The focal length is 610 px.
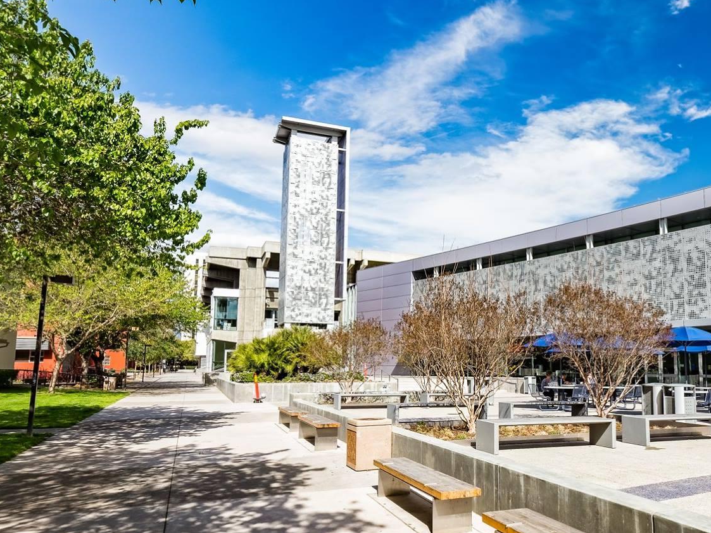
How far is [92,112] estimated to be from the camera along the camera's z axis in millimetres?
14219

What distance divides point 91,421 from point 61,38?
50.1 ft

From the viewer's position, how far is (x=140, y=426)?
17.9 m

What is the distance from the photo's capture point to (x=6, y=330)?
42.4 metres

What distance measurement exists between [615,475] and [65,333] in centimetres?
3049

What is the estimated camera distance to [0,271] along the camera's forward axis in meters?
14.3

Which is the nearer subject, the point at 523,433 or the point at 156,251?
the point at 523,433

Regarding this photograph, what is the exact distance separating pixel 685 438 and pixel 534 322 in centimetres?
498

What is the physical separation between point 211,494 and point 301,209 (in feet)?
127

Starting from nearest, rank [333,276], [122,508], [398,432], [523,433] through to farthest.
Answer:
1. [122,508]
2. [398,432]
3. [523,433]
4. [333,276]

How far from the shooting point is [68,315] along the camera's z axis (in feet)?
104

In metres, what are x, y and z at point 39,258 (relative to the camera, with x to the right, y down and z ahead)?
(-6.45, -0.11, 14.20)

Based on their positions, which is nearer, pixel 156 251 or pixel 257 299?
pixel 156 251

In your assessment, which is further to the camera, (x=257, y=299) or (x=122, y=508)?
(x=257, y=299)

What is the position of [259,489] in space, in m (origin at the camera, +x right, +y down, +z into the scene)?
(-1.28, 3.14, 8.76)

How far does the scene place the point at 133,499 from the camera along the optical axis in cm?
841

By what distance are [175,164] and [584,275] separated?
27.4m

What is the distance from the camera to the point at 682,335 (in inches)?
699

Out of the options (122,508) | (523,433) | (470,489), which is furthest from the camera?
(523,433)

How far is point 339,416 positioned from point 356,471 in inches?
132

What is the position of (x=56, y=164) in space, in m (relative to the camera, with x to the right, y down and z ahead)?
(-3.78, -1.29, 8.82)

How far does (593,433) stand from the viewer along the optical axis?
1134 cm

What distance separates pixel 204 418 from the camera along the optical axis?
66.3ft
